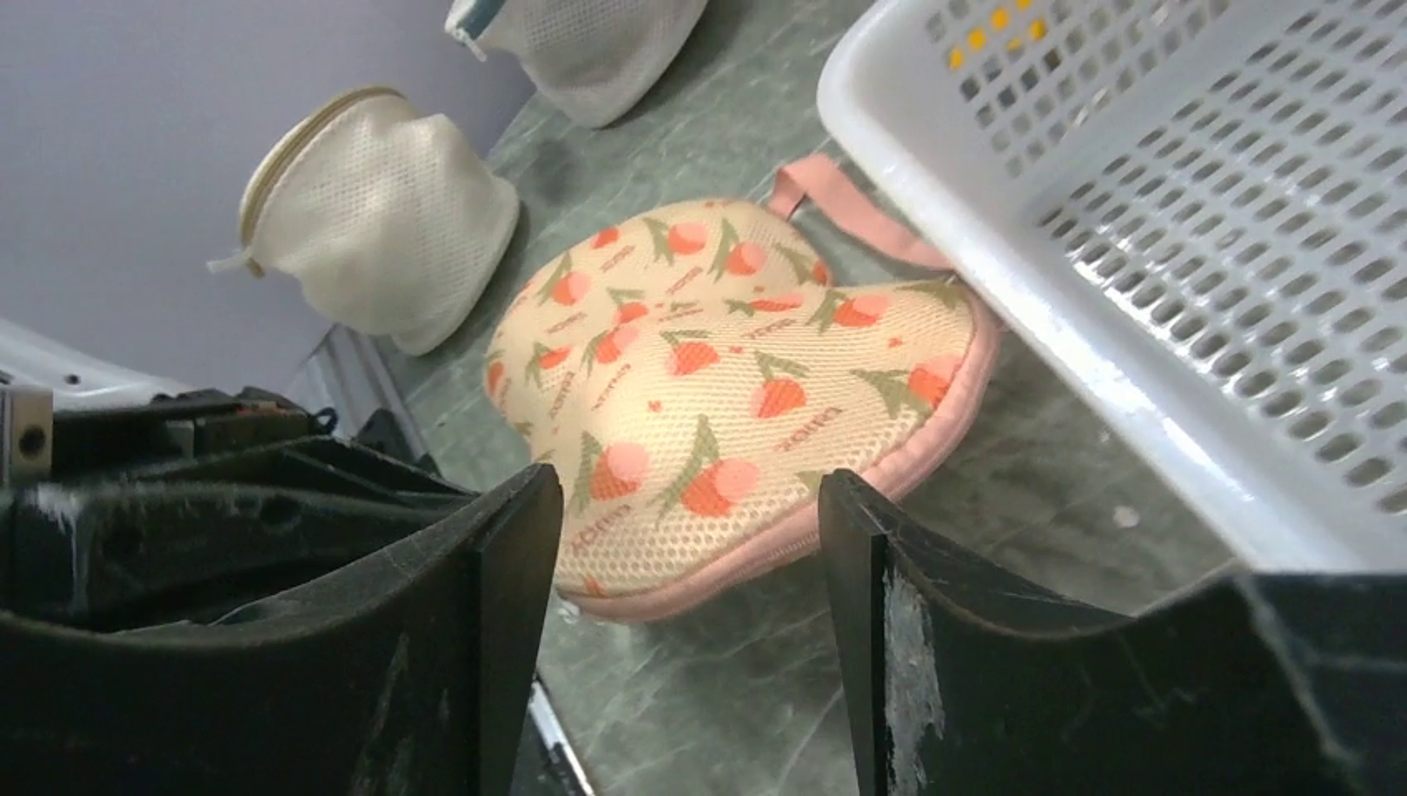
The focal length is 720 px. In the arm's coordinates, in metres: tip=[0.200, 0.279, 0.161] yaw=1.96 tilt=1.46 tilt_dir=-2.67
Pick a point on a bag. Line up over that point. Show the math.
Bag: pixel (379, 211)
Where the gripper would land: (776, 538)
Offset right in the picture ≈ -0.300 m
Offset up in the picture ≈ 0.295 m
Picture right, in the arm's axes = (cos(yaw), sin(yaw)) = (cos(1.96), sin(1.96)) = (-0.379, 0.925)
Picture up, in the arm's axes = (-sin(yaw), cos(yaw)) = (-0.925, -0.379)
Move = offset right × picture right + offset up × picture up = -0.300 × (-0.379, 0.925) + 0.295 × (-0.925, -0.379) = (-0.159, -0.389) m
New position = tip + move = (0.200, 0.279) + (-0.159, -0.389) = (0.041, -0.110) m
Distance to move = √((-0.159)² + (-0.389)²) = 0.420 m
Lined up to begin with (within 0.02 m)? 0.420 ≥ 0.02, so no
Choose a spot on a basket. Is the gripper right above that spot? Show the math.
Basket: pixel (1135, 150)
Where the gripper would land: (776, 538)
Offset right in the picture ≈ 0.113 m
Offset up in the picture ≈ 0.176 m
Picture right, in the arm's axes = (cos(yaw), sin(yaw)) = (cos(1.96), sin(1.96)) = (-0.379, 0.925)
Picture up, in the arm's axes = (-sin(yaw), cos(yaw)) = (-0.925, -0.379)
Move = offset right × picture right + offset up × picture up = 0.113 × (-0.379, 0.925) + 0.176 × (-0.925, -0.379) = (-0.206, 0.038) m
New position = tip + move = (0.200, 0.279) + (-0.206, 0.038) = (-0.006, 0.317) m
Distance to move = √((-0.206)² + 0.038²) = 0.209 m
Lined up (within 0.02 m)? 0.209 ≥ 0.02, so no
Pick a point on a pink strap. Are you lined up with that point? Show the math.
Pink strap: pixel (813, 178)
Where the gripper would land: (776, 538)
Offset right in the picture ≈ -0.026 m (measured in the arm's xy plane; from this camera angle, the point appears right of the landing spot)
Offset up in the picture ≈ 0.243 m
Picture right, in the arm's axes = (cos(yaw), sin(yaw)) = (cos(1.96), sin(1.96)) = (-0.379, 0.925)
Picture up, in the arm's axes = (-sin(yaw), cos(yaw)) = (-0.925, -0.379)
Move = offset right × picture right + offset up × picture up = -0.026 × (-0.379, 0.925) + 0.243 × (-0.925, -0.379) = (-0.215, -0.116) m
New position = tip + move = (0.200, 0.279) + (-0.215, -0.116) = (-0.015, 0.163) m
Distance to move = √((-0.215)² + (-0.116)²) = 0.244 m
Lined up (within 0.02 m)? 0.244 ≥ 0.02, so no
